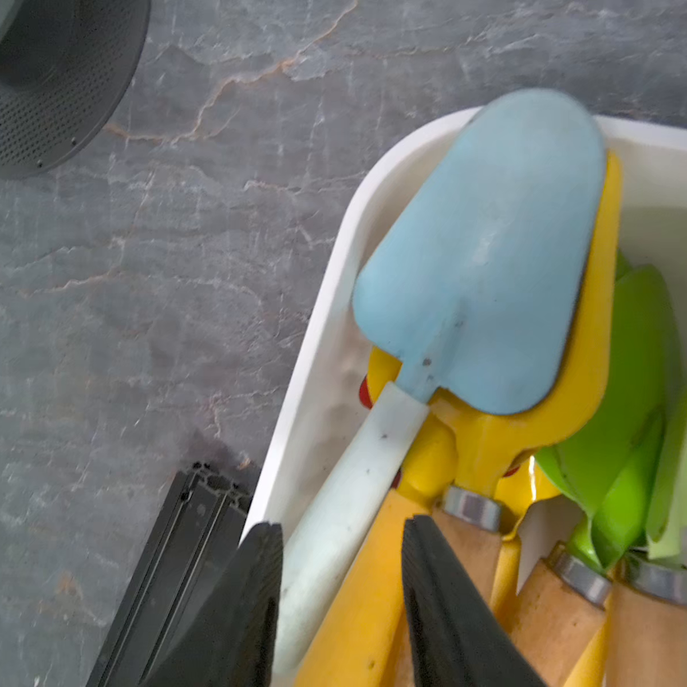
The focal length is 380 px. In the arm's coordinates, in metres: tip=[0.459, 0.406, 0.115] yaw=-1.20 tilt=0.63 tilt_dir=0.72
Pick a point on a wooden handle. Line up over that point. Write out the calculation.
Wooden handle: pixel (653, 656)
Spot straight below the gripper: (370, 504)
Gap right in the image ~ 0.086 m
Gap up in the image ~ -0.036 m
Image right, in the arm's axes = (cos(yaw), sin(yaw)) = (cos(-1.20), sin(-1.20)) = (0.362, -0.932)
Image up, in the arm's axes = (-sin(yaw), cos(yaw)) = (0.932, 0.362)
Move = gap right * image right + gap up * image up = 0.086 * (0.362, -0.932) + (-0.036) * (0.932, 0.362) = (-0.002, -0.093) m
Target = tip + move = (0.459, 0.406) + (-0.002, -0.093) = (0.457, 0.313) m
Distance to move = sqrt((-0.002)**2 + (-0.093)**2) = 0.093 m
Lined up already (within 0.02 m)? 0.093 >= 0.02, so no
